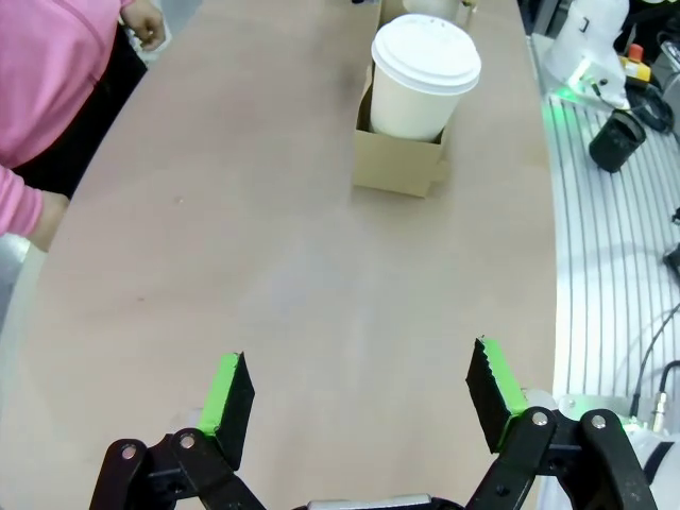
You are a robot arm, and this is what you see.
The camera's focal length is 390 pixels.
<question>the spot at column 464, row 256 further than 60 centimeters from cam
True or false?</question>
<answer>False</answer>
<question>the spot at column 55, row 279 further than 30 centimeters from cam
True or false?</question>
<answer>True</answer>
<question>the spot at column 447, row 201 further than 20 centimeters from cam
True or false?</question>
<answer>True</answer>
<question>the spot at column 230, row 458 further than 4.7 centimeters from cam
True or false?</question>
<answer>True</answer>
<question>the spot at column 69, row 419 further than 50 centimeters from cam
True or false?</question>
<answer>False</answer>
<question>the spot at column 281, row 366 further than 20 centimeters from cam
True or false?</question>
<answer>True</answer>
